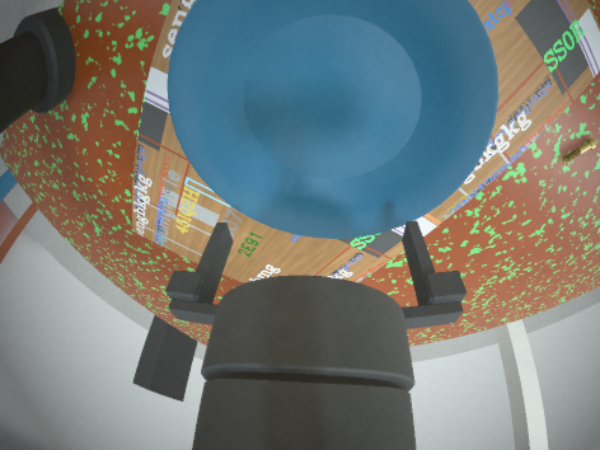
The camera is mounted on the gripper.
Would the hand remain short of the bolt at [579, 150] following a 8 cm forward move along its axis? Nope.
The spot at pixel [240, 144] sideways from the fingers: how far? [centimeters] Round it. Left 5 cm.
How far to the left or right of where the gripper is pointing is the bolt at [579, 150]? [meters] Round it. Right 0.22 m.
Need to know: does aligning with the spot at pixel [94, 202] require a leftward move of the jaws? Yep.
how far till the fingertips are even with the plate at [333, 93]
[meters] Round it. 0.04 m.
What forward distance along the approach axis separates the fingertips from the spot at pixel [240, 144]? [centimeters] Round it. 4 cm.
